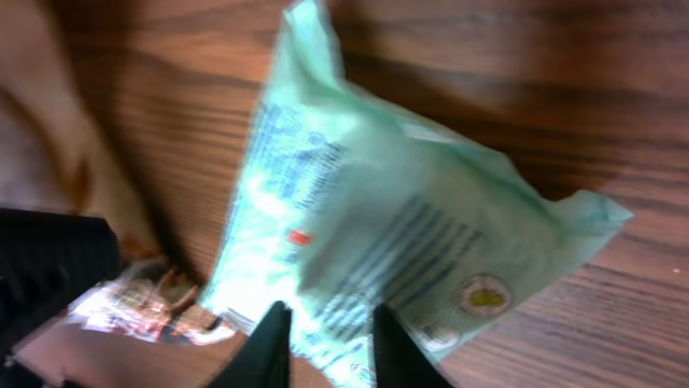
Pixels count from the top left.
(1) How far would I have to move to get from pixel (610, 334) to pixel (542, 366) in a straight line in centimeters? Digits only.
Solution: 2.4
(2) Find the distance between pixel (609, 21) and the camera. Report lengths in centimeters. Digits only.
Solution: 6.4
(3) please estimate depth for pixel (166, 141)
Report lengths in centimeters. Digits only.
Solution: 13.5
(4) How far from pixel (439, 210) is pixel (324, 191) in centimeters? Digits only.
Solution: 2.5
